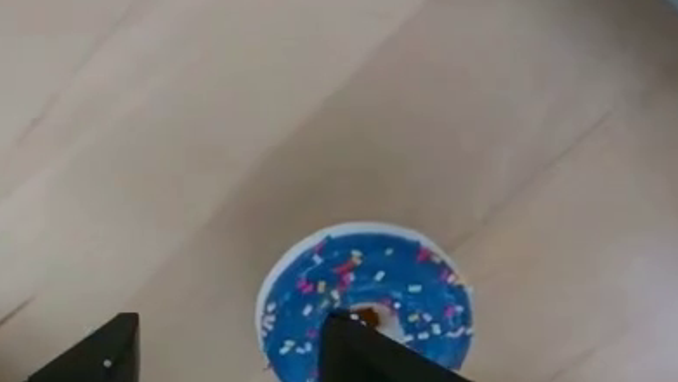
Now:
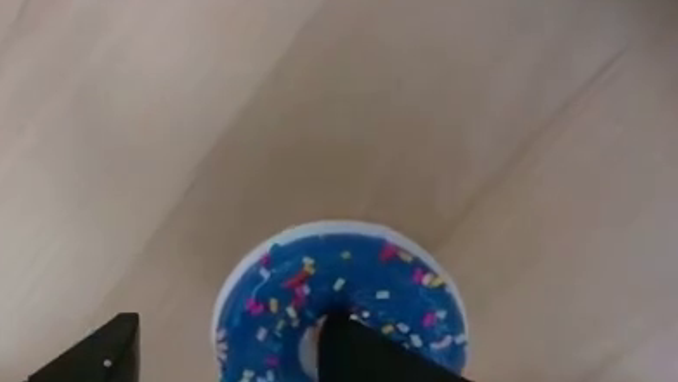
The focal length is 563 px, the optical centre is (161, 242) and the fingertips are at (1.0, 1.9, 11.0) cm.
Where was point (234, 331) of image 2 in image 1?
[283, 305]
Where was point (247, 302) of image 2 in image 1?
[298, 282]
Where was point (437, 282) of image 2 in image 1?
[458, 281]
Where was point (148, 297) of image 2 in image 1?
[194, 276]
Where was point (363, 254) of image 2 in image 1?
[402, 252]
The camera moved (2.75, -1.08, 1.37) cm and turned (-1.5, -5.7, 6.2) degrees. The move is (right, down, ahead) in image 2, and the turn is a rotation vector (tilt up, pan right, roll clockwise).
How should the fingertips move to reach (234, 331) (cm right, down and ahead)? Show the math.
In image 1: (283, 305)
Lens distortion: small
With the camera's turn undone = (283, 305) rotated by (1.5, 5.7, -6.2) degrees = (348, 275)
Disparity in x = 348 - 234 = 114 px
Pixels from centre = 348 - 161 = 187 px
Depth = (focal length * move right - pixels from centre * move ahead) / disparity = (563 * 2.75 - 187 * 1.37) / 114 = (1548.25 - 256.19) / 114 = 1292.06 / 114 = 11.3 cm
Right of the camera = (x - centre x) * depth / focal length = (234 - 161) * 11.3 / 563 = 1.5 cm
Down from the camera = (y - centre y) * depth / focal length = (331 - 242) * 11.3 / 563 = 1.8 cm
From the fingertips = (right, down, depth) - fingertips = (1.5, 1.8, 11.3) - (1.0, 1.9, 11.0) = (0.5, -0.1, 0.3) cm
If I closed now, would that point be between the fingertips? yes
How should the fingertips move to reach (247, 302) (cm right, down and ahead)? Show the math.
In image 1: (298, 282)
Lens distortion: small
With the camera's turn undone = (298, 282) rotated by (1.5, 5.7, -6.2) degrees = (362, 250)
Disparity in x = 362 - 247 = 115 px
Pixels from centre = 362 - 161 = 201 px
Depth = (focal length * move right - pixels from centre * move ahead) / disparity = (563 * 2.75 - 201 * 1.37) / 115 = (1548.25 - 275.37) / 115 = 1272.88 / 115 = 11.1 cm
Right of the camera = (x - centre x) * depth / focal length = (247 - 161) * 11.1 / 563 = 1.7 cm
Down from the camera = (y - centre y) * depth / focal length = (302 - 242) * 11.1 / 563 = 1.2 cm
From the fingertips = (right, down, depth) - fingertips = (1.7, 1.2, 11.1) - (1.0, 1.9, 11.0) = (0.7, -0.7, 0.1) cm
If I closed now, would that point be between the fingertips? yes
